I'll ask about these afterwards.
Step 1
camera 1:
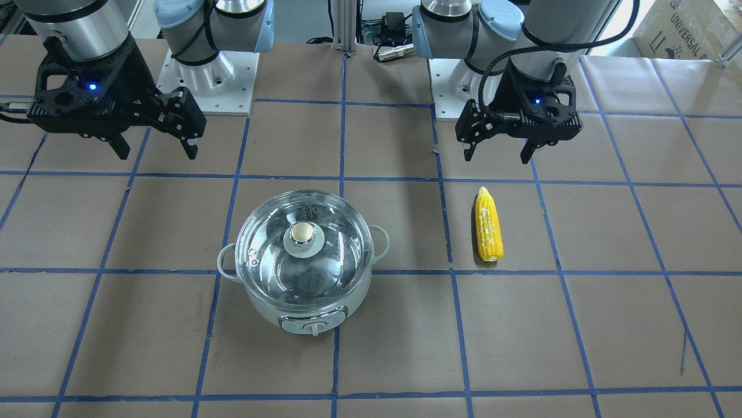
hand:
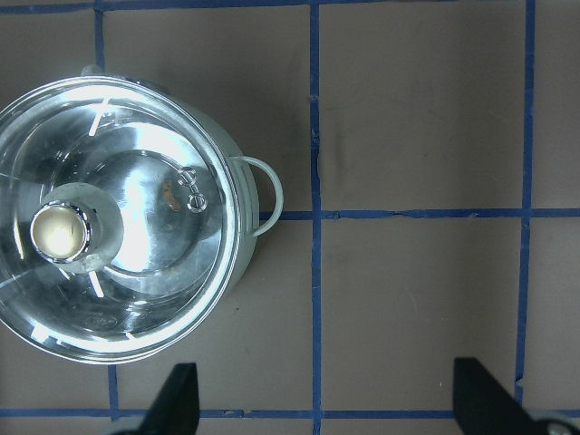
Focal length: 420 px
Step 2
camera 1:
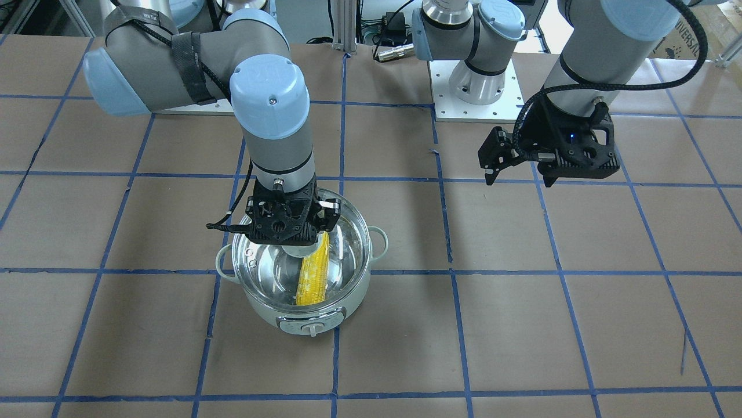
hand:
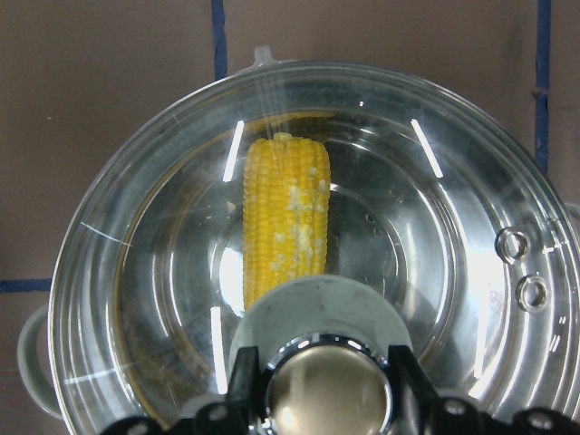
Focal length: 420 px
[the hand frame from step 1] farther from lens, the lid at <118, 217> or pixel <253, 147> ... Pixel <253, 147>.
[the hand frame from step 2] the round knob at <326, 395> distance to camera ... 5 in.
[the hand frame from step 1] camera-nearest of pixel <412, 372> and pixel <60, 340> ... Pixel <60, 340>.
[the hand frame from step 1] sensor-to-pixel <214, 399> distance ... 20 in.
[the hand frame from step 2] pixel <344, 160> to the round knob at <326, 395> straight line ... 6 in.
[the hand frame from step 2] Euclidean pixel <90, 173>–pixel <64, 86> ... 3 in.
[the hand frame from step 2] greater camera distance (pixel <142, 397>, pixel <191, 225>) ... Pixel <191, 225>.
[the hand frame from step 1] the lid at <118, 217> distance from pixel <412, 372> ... 14 in.
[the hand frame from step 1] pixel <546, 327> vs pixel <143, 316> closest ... Pixel <143, 316>.
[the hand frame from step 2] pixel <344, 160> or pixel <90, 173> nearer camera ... Pixel <344, 160>.
